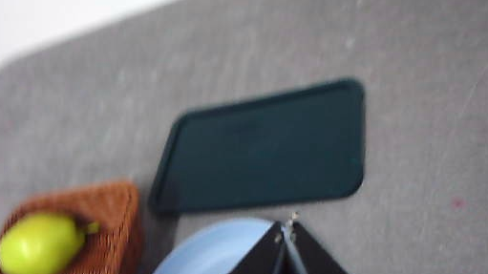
The plate at (202,269) is to the right of the end effector, true? Answer yes or no.
No.

If the end effector travels 100 millimeters straight along where it's pointed, does it stop short of the plate at (202,269)? Answer yes or no.
Yes.

Homework: in the wrist camera image, how far above or below the gripper axis is the plate at (202,269)? Use a full sentence.
To bring the jaws onto the plate at (202,269) vertically in the wrist view, the gripper should travel 204 millimeters down.

